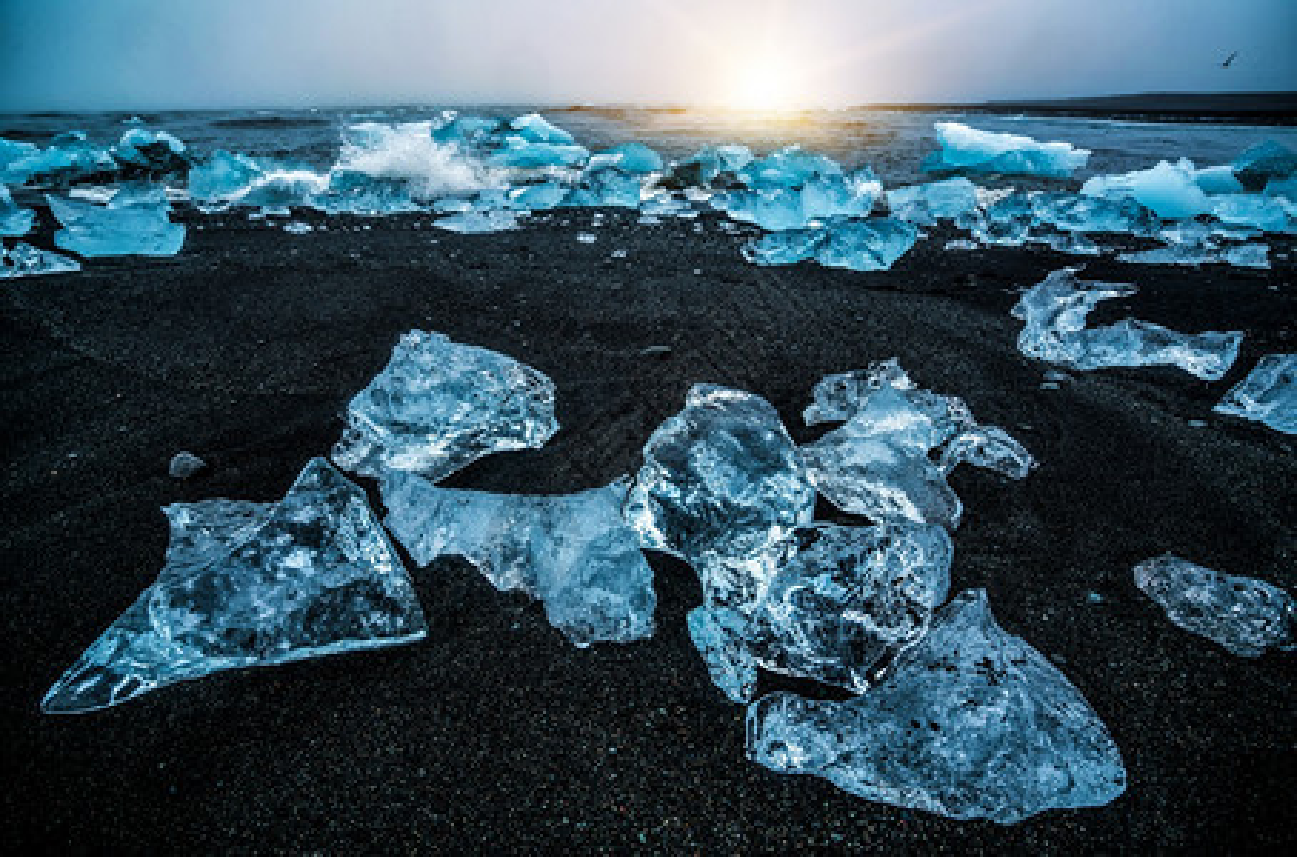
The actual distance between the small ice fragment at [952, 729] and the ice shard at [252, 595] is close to one thousand twenty-eight millimetres.
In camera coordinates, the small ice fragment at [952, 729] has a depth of nine hundred twenty-two millimetres.
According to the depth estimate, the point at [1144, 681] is one thousand thirty-two millimetres from the camera.
